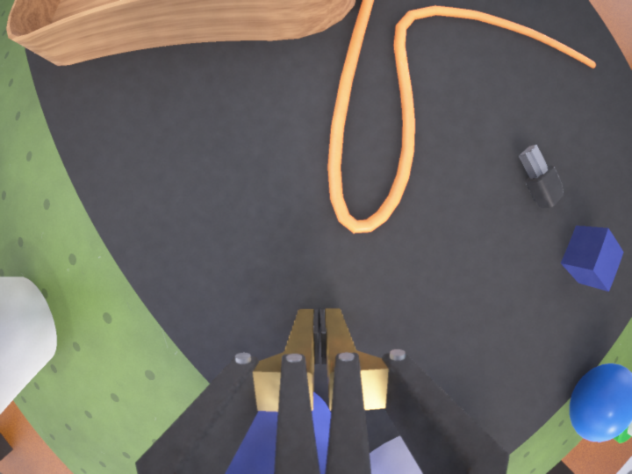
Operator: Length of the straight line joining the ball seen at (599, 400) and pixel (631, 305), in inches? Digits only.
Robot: 4
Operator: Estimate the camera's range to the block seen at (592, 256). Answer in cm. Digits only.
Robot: 12
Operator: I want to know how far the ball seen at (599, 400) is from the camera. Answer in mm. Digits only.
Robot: 114
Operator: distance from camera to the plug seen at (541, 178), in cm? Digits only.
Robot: 12
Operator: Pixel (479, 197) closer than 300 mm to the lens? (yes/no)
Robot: yes
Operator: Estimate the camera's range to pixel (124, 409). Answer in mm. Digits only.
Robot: 143
